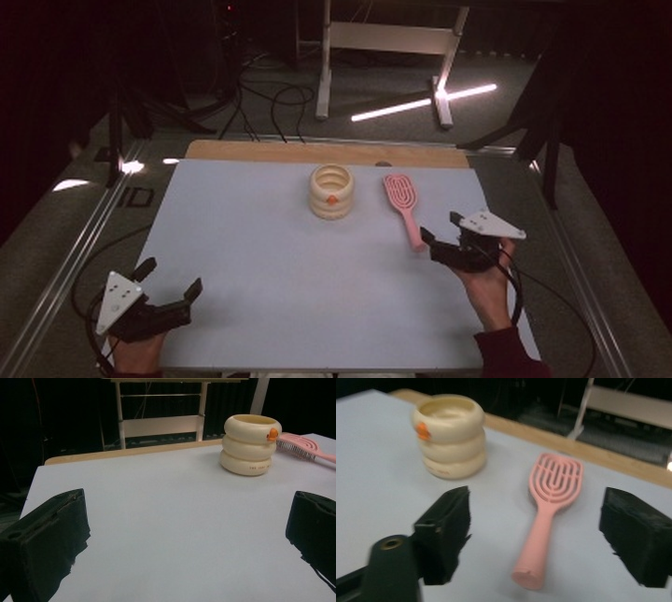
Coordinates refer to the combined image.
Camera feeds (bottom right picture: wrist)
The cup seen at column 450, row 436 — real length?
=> About 130 mm, I think.
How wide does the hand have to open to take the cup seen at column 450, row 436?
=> Somewhere near 93 mm.
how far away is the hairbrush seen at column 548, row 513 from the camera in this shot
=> Its depth is about 255 mm.
